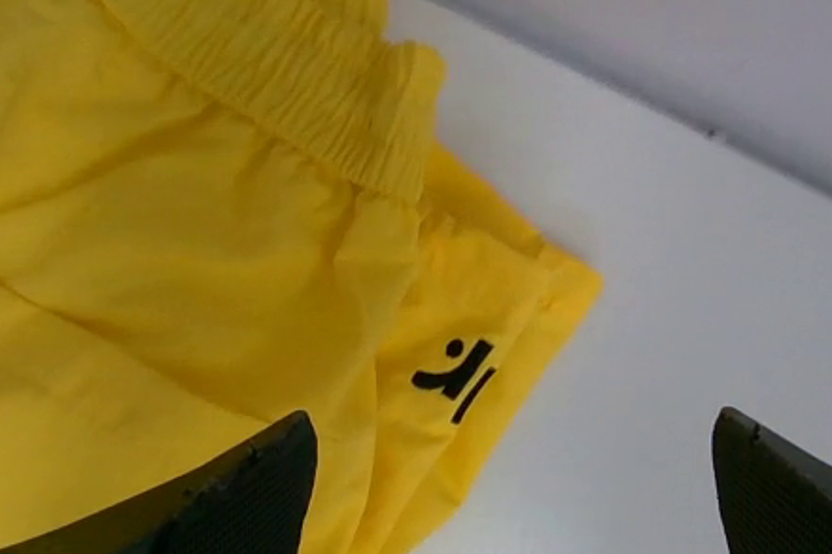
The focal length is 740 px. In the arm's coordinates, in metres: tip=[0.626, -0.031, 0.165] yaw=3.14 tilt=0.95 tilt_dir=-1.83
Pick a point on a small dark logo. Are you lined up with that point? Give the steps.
Small dark logo: pixel (452, 375)
Where the gripper would land, going straight down: (398, 386)
Offset right in the image ≈ 0.019 m
Offset up in the image ≈ 0.004 m
Image right, in the arm's axes = (cos(yaw), sin(yaw)) = (cos(3.14), sin(3.14)) = (-1.000, 0.002)
Image up, in the arm's axes = (-sin(yaw), cos(yaw)) = (-0.002, -1.000)
Move = offset right × image right + offset up × image up = 0.019 × (-1.000, 0.002) + 0.004 × (-0.002, -1.000) = (-0.019, -0.004) m
Goal = tip + move = (0.626, -0.031) + (-0.019, -0.004) = (0.607, -0.035) m
Length of the move = √((-0.019)² + (-0.004)²) = 0.019 m
Lined up (within 0.02 m)? 0.019 < 0.02, so yes
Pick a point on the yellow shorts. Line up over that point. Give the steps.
Yellow shorts: pixel (156, 250)
Where the gripper would land, going straight down: (398, 386)
Offset right in the image ≈ -0.078 m
Offset up in the image ≈ 0.045 m
Image right, in the arm's axes = (cos(yaw), sin(yaw)) = (cos(3.14), sin(3.14)) = (-1.000, 0.002)
Image up, in the arm's axes = (-sin(yaw), cos(yaw)) = (-0.002, -1.000)
Move = offset right × image right + offset up × image up = -0.078 × (-1.000, 0.002) + 0.045 × (-0.002, -1.000) = (0.078, -0.045) m
Goal = tip + move = (0.626, -0.031) + (0.078, -0.045) = (0.704, -0.076) m
Length of the move = √(0.078² + (-0.045)²) = 0.090 m
Lined up before moving (within 0.02 m)? 0.090 ≥ 0.02, so no
